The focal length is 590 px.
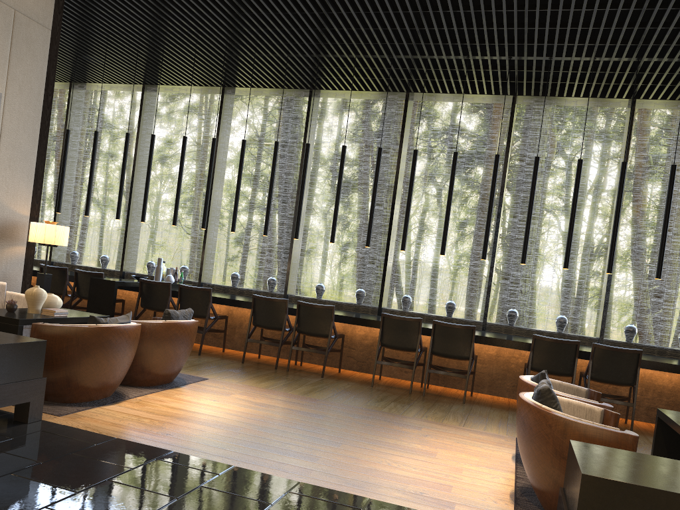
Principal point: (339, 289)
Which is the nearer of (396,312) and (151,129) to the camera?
(396,312)

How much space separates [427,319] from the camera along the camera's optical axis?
8428 millimetres

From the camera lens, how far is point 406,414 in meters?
5.33

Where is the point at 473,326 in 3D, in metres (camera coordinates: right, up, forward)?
(1.41, -0.39, 6.24)

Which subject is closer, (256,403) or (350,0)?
(256,403)

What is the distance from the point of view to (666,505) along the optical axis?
7.11ft

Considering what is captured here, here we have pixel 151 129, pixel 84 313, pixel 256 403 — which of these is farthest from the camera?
pixel 151 129

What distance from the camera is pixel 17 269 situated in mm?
6275

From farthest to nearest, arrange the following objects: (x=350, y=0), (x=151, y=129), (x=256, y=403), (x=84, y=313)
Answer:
1. (x=151, y=129)
2. (x=350, y=0)
3. (x=84, y=313)
4. (x=256, y=403)

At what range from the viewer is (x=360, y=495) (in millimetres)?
3160

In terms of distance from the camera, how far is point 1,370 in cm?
341

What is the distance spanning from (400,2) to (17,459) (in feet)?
17.2

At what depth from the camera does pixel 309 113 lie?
895 cm

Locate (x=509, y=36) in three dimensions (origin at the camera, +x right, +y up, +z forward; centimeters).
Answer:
(197, 293, 681)

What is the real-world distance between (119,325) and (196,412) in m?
0.87

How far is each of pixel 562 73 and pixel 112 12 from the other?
18.6 ft

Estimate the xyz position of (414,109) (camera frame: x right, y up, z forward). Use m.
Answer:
(1.08, 2.62, 8.54)

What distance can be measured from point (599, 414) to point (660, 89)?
5.73 m

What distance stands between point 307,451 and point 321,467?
301 mm

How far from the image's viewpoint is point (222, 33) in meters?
7.25

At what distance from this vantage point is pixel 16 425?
3568mm

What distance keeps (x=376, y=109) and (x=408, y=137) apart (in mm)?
658

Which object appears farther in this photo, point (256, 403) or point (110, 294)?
point (110, 294)
